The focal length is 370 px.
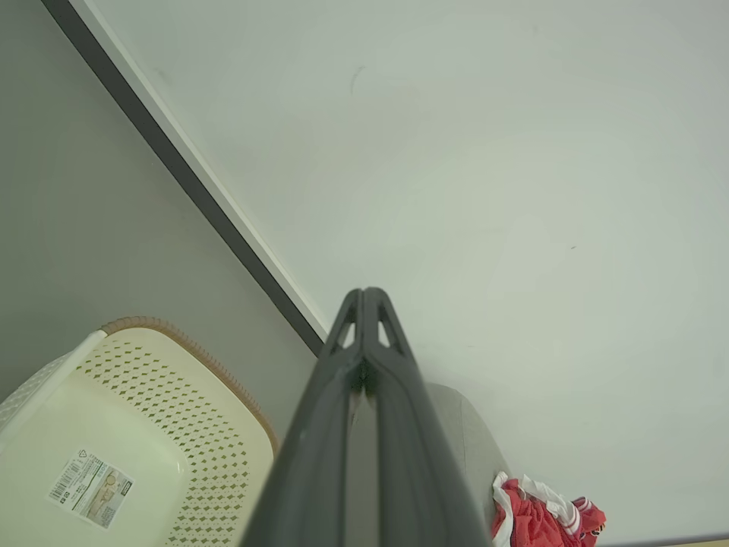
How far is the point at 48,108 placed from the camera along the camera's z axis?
484mm

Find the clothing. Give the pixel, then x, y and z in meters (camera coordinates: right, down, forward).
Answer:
[545,520], at (0.298, 0.406, 0.582)

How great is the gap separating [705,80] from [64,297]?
849 millimetres

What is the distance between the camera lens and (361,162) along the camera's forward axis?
1.904ft

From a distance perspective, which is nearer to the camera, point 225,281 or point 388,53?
point 388,53

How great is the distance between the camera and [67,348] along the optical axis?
1.371 ft

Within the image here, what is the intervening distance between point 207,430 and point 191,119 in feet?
1.483

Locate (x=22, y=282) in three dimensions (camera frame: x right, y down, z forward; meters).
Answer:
(-0.385, 0.009, 0.398)

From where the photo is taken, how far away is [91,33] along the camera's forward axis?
500 mm

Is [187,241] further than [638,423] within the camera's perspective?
No

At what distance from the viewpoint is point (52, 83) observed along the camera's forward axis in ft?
1.637

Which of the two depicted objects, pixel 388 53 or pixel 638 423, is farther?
pixel 638 423

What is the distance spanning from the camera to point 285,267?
0.720m

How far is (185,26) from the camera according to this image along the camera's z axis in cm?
49.1

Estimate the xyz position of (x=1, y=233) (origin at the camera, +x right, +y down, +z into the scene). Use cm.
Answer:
(-40.3, -4.5, 39.2)

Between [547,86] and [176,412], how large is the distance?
0.636 meters

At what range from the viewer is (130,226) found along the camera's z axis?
1.792 feet

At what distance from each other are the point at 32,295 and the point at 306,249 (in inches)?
15.74
